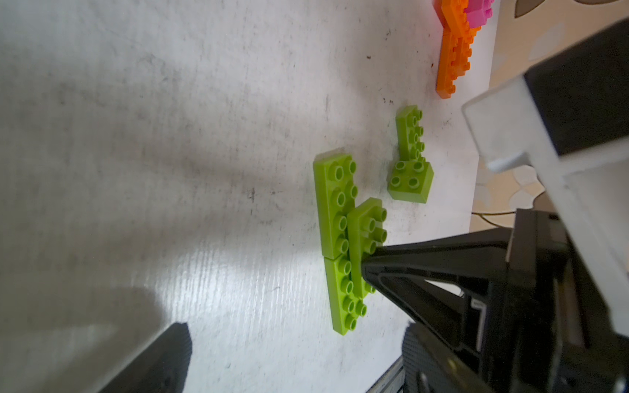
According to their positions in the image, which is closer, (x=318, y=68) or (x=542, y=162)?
(x=542, y=162)

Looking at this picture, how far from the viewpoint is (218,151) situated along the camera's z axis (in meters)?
0.11

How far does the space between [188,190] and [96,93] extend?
1.63 inches

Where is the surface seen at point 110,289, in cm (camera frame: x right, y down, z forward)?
(-7.2, 3.0, 8.1)

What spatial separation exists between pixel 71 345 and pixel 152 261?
0.03m

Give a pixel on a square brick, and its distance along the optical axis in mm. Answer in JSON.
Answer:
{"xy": [410, 181], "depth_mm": 230}

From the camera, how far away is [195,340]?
0.354 feet

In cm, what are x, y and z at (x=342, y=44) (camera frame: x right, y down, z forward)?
(1.8, -9.4, 16.6)

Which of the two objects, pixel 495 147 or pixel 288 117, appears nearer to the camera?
pixel 495 147

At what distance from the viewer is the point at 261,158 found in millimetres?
126

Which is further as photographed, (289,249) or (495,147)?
(289,249)

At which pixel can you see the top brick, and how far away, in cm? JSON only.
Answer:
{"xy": [365, 225], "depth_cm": 16.9}

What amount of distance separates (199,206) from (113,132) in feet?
0.13

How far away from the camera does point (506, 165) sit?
95 millimetres

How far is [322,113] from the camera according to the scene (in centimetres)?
15.9

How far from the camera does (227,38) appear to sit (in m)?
0.10

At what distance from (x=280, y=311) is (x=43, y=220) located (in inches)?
4.58

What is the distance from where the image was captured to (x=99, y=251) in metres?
0.08

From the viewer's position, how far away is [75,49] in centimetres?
6.9
